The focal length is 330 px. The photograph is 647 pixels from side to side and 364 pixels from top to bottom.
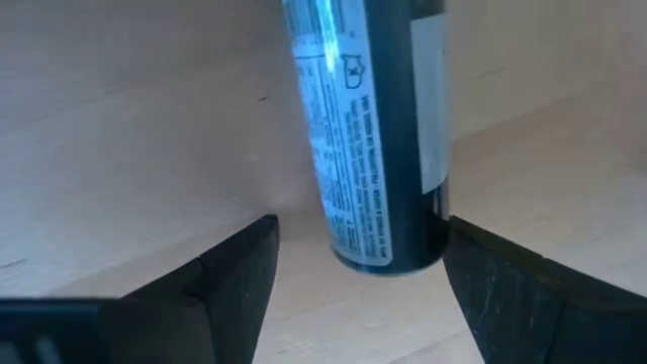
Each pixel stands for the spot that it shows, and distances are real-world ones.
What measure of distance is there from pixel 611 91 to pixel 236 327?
5.64 inches

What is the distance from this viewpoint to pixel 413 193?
75mm

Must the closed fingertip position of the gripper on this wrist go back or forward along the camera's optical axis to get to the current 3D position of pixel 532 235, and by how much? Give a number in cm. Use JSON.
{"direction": "forward", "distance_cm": 2.2}

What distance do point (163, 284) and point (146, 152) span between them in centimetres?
4.1

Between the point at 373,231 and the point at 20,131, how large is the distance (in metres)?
0.090

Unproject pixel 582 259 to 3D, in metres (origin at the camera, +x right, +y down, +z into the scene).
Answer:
(0.116, 0.034, 0.143)

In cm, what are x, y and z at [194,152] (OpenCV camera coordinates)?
(-3.5, -0.8, 9.1)

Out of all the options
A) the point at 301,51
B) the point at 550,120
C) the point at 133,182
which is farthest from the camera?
the point at 550,120

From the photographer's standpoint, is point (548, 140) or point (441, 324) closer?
point (548, 140)

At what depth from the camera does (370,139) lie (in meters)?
0.070

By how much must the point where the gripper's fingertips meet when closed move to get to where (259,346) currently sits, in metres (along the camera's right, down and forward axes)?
(-0.034, 0.043, 0.012)

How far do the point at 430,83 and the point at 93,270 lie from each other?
0.348 ft

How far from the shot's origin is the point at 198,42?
8.1 cm

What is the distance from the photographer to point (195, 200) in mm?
96

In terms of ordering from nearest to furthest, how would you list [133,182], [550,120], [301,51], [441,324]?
[301,51], [133,182], [550,120], [441,324]

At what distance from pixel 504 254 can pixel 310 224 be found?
0.056 meters

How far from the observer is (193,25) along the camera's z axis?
0.079 metres

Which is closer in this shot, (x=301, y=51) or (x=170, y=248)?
(x=301, y=51)

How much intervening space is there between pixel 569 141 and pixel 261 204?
112 millimetres

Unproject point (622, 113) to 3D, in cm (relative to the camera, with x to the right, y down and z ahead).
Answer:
(10.9, -2.5, 11.8)

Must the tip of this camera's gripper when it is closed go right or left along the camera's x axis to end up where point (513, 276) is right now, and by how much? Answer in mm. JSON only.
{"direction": "right", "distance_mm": 31}

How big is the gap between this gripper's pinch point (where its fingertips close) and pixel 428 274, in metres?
0.039

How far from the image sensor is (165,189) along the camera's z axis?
93 millimetres

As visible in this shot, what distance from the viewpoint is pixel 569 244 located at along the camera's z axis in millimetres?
138

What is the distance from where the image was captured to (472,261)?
3.33 inches

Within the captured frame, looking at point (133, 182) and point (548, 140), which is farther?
point (548, 140)

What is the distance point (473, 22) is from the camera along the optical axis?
0.309 feet
